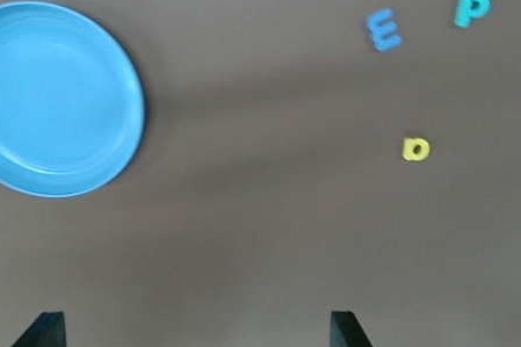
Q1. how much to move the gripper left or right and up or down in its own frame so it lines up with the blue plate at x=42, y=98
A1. Left by 180 millimetres, then up by 91 millimetres

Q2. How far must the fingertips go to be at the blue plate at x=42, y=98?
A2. Approximately 364 millimetres

